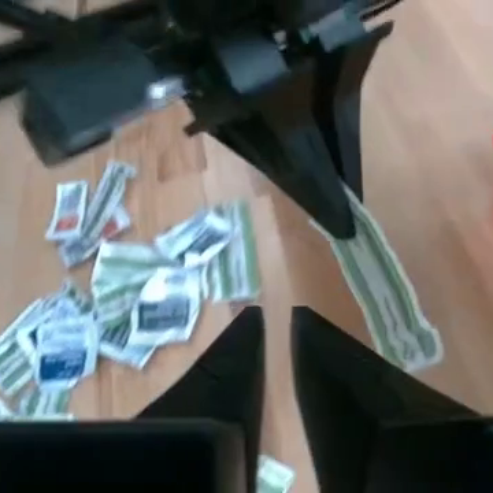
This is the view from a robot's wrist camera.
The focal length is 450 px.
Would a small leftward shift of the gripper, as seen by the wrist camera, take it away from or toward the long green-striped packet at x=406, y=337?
away from
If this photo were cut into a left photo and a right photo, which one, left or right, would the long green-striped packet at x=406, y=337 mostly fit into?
right
